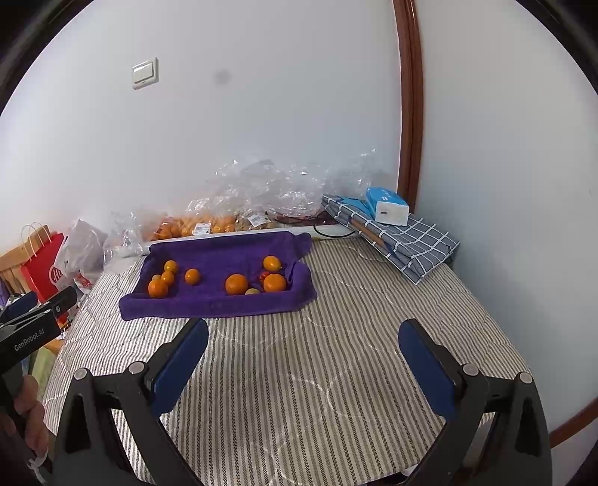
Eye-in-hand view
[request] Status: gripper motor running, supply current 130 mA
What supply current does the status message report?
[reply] 130 mA
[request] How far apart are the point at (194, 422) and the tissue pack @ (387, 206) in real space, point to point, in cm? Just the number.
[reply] 56.7
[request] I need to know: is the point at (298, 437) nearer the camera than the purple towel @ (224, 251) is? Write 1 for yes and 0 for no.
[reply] 1
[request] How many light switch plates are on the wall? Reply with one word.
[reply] One
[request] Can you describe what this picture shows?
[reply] A gripper's dark jaws reach toward a table with a striped cover, where orange fruits sit on a purple cloth in front of plastic bags and a folded checked cloth.
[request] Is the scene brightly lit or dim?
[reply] Brightly lit
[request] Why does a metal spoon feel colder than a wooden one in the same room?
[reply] Metal conducts heat away from your hand faster than wood does.
